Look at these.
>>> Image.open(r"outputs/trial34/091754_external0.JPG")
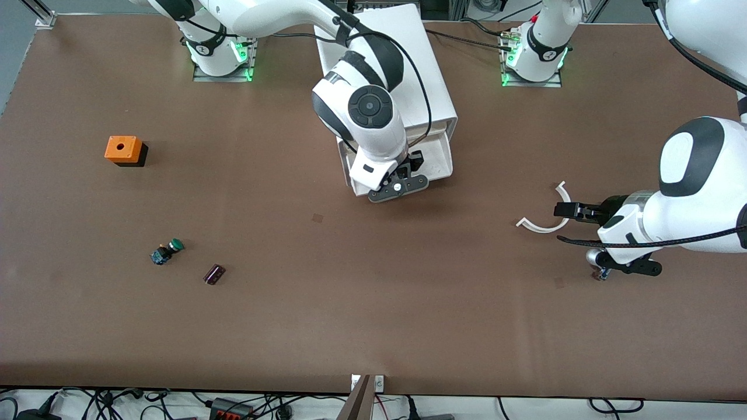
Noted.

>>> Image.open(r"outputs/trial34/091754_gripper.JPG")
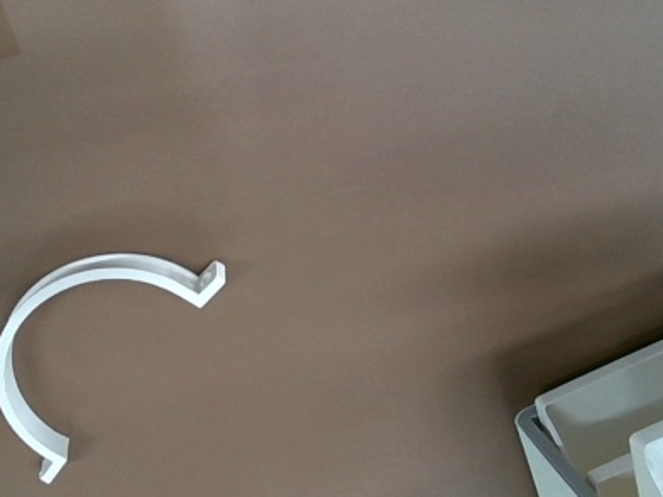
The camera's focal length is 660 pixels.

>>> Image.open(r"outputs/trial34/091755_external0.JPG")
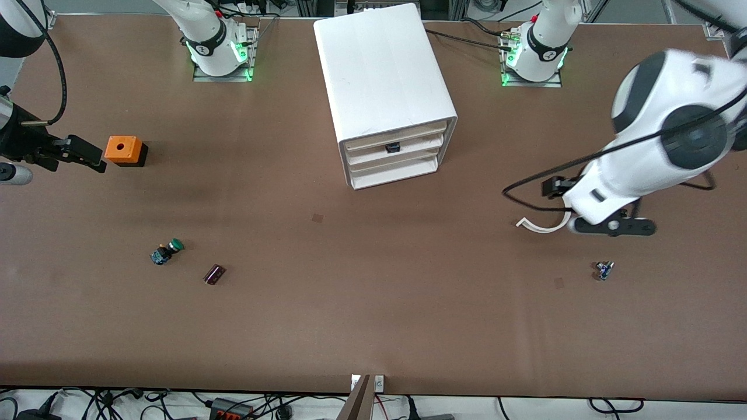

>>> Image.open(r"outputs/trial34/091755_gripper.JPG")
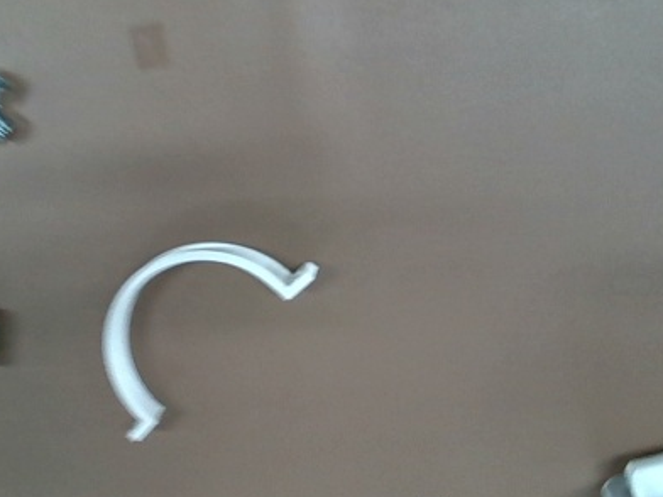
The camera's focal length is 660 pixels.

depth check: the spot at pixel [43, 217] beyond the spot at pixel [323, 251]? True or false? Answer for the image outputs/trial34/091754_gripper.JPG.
false

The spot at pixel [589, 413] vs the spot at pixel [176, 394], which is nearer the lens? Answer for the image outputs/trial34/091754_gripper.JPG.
spot at pixel [176, 394]

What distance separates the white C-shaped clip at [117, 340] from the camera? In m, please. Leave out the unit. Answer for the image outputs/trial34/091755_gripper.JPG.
0.481

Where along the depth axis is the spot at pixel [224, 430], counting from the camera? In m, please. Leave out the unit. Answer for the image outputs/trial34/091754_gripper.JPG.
0.474

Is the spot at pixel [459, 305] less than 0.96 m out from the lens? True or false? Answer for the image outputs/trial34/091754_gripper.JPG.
true

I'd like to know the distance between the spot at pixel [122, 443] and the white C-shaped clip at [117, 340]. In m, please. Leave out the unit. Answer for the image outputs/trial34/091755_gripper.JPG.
0.097

